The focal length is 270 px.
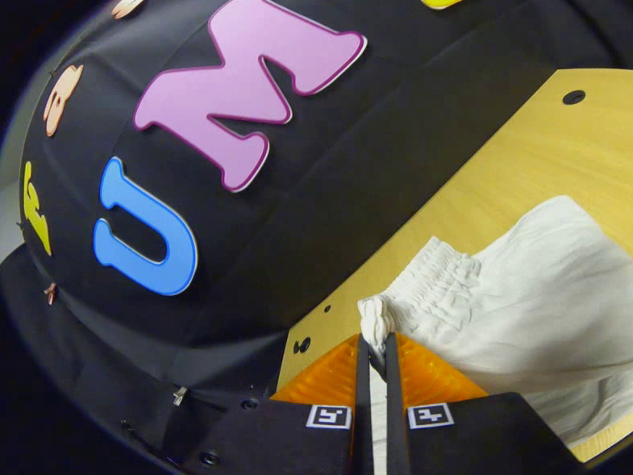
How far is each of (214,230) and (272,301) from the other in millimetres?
228

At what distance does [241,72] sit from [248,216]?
299mm

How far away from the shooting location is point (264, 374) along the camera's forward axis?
67.5cm

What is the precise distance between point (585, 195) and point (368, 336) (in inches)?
11.86

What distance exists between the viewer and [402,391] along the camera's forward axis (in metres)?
0.08

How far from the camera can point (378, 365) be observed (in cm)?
12.0

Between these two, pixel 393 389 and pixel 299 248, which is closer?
pixel 393 389

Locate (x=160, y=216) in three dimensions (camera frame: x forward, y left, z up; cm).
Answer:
(45.4, 32.2, 4.1)

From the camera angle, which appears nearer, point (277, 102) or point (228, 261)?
point (277, 102)

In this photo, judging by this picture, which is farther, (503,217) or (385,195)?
(385,195)

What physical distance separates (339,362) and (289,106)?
424 mm

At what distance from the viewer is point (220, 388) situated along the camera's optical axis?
2.226 feet

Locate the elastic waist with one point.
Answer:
(427, 286)

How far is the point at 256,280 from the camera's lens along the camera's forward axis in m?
0.54

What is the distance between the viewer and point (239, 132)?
402 mm

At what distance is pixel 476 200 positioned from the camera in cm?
36.5

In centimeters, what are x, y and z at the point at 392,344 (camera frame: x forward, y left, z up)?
(12.6, -3.9, -6.8)

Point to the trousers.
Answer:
(560,314)

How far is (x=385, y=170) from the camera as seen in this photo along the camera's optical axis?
1.537 feet
